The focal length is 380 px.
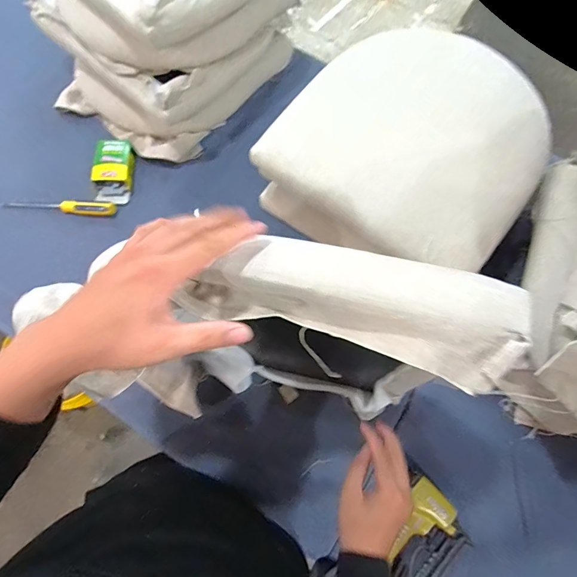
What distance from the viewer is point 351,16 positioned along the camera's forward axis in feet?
7.327

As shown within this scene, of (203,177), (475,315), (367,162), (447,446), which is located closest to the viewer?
(475,315)

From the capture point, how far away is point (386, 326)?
0.333m

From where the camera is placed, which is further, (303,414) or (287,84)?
(287,84)

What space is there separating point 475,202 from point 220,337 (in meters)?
0.533

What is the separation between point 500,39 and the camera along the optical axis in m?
2.229

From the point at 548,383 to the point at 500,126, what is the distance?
0.433 meters

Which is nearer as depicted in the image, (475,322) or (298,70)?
(475,322)

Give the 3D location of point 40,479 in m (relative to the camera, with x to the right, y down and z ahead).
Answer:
(-0.837, 0.643, 1.290)

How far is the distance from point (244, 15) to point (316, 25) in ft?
5.349

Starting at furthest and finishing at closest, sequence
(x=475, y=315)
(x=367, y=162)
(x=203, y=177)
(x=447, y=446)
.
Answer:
1. (x=203, y=177)
2. (x=447, y=446)
3. (x=367, y=162)
4. (x=475, y=315)

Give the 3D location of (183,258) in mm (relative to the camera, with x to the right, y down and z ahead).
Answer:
(-83, -24, 303)

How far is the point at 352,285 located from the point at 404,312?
4.9cm

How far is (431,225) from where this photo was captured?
2.090 feet

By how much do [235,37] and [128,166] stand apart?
36.4cm

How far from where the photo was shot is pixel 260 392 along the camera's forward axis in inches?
28.82

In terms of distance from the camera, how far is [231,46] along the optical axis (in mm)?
833

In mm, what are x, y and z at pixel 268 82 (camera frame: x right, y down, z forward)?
(-51, -525, 976)

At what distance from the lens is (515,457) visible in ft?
2.276

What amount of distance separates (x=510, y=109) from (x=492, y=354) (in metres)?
0.566

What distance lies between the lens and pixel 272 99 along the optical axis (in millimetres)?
962

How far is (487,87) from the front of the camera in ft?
2.271

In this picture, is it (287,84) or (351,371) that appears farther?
(287,84)
